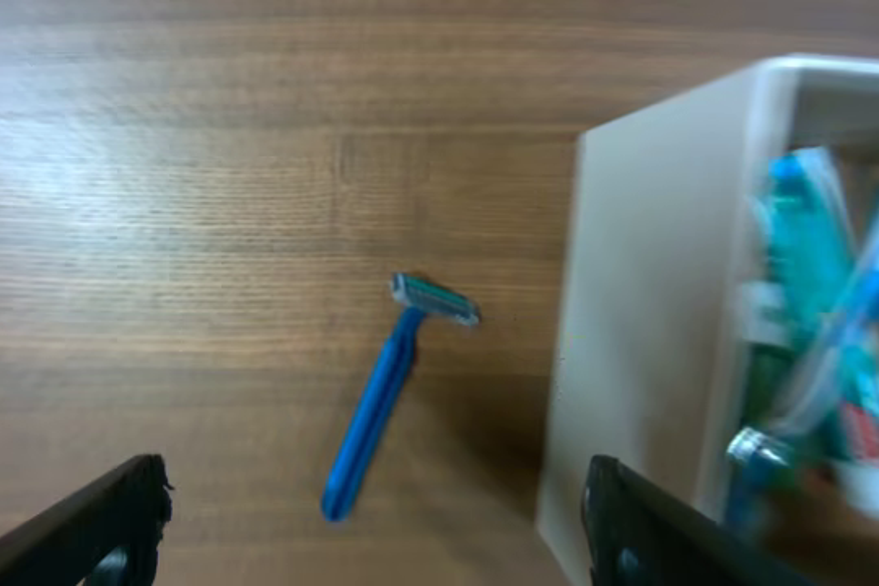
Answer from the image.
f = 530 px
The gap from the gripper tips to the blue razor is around 14.3 cm.
